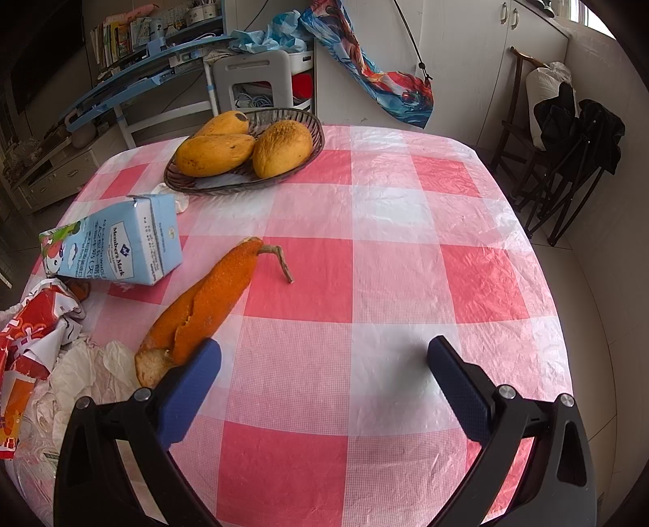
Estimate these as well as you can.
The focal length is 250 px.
Input: how much further back is the surface at (208, 231) compared to the surface at (467, 455)
Report lengths in cm.
Output: 8
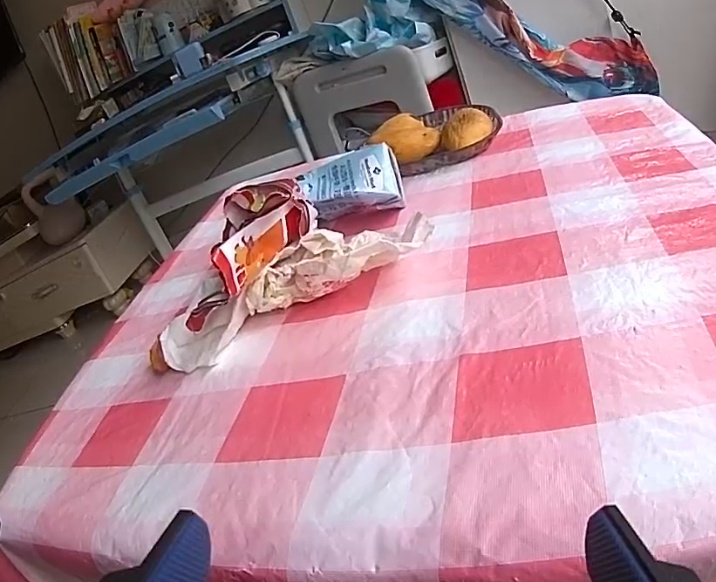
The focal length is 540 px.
Input: how much further back is the surface at (543, 9) compared to the surface at (45, 572)
Report lengths in cm.
Output: 84
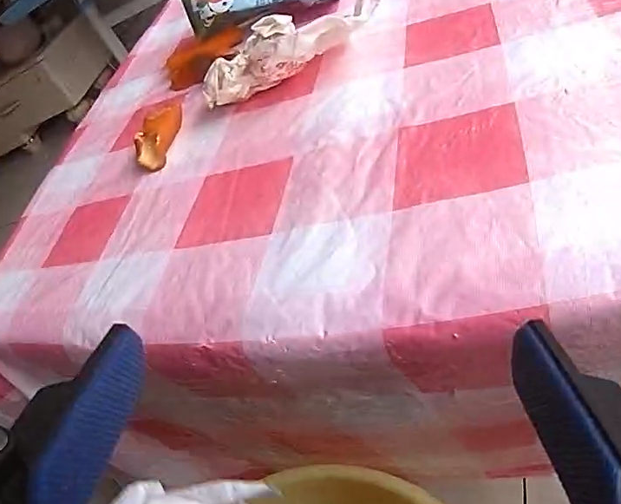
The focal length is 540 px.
Input: how much further back is the surface at (191, 263) compared to the surface at (250, 305)
Report lengths in cm.
Output: 4
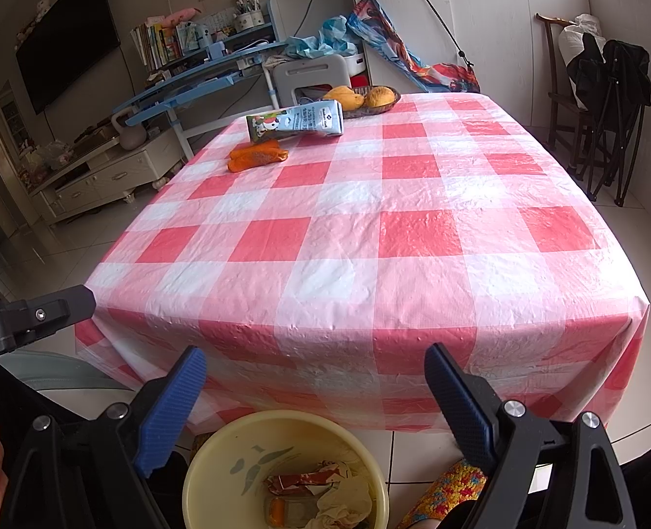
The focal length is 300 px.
Input: how much further back is the surface at (277, 35) compared to the surface at (337, 214)
Report lengths in cm.
Output: 85
